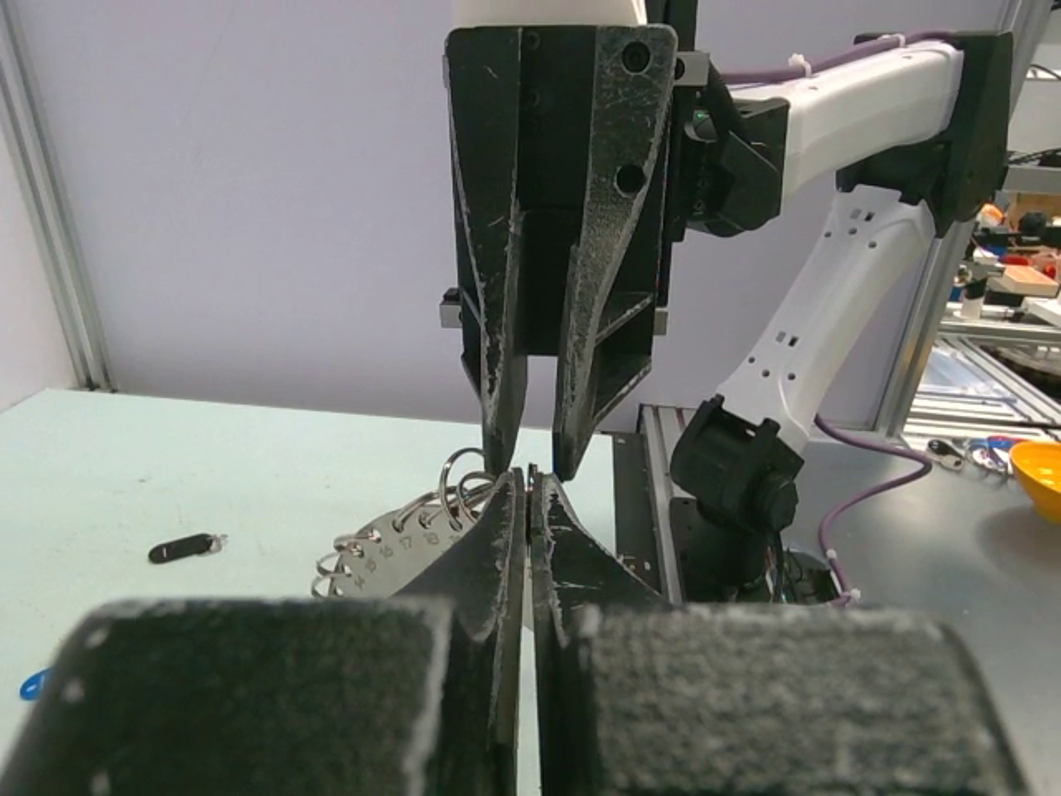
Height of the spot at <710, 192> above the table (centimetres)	32.4
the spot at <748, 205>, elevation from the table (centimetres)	31.8
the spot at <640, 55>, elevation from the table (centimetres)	37.3
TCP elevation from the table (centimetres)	28.3
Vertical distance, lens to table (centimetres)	36.6
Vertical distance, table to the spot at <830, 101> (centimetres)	36.3
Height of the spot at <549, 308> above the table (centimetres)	29.7
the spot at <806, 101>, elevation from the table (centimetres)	36.2
